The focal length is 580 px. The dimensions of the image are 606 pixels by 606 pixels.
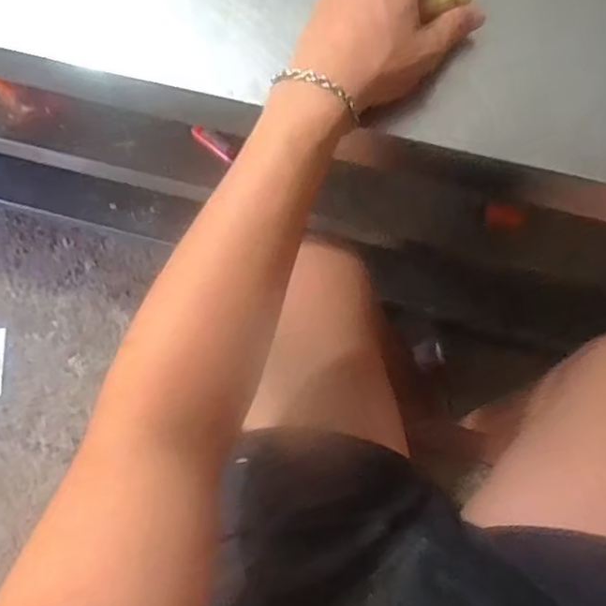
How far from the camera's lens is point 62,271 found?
1.208 metres

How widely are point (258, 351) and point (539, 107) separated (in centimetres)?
27.6

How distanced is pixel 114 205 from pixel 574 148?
828 millimetres

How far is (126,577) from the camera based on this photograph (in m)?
0.247

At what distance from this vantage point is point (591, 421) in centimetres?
59.6

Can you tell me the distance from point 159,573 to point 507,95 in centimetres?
38.4

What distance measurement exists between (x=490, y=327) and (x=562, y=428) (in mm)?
444

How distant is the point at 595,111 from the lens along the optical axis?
1.431 ft

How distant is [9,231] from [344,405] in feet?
3.156

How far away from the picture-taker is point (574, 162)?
1.393 feet

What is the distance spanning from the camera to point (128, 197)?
103.9cm

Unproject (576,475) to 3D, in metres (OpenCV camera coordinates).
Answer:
(0.282, 0.178, 0.596)

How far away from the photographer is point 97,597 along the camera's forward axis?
237 mm

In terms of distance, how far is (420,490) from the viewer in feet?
1.783

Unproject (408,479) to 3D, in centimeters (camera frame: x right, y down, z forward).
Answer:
(10.1, 16.7, 55.0)

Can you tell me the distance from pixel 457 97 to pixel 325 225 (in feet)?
1.198

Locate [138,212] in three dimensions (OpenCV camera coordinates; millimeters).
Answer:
(-297, -164, 1052)

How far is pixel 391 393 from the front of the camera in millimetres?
601
